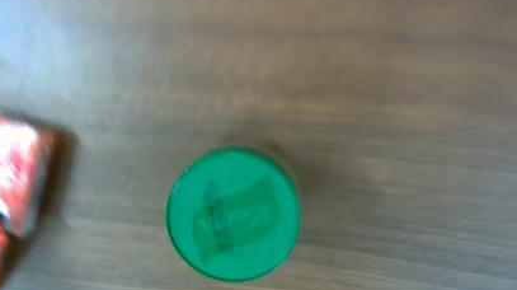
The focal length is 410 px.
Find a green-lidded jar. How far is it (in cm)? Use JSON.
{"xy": [235, 199], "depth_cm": 19.2}
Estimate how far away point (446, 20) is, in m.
0.247
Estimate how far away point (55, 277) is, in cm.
31.0
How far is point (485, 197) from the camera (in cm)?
26.0
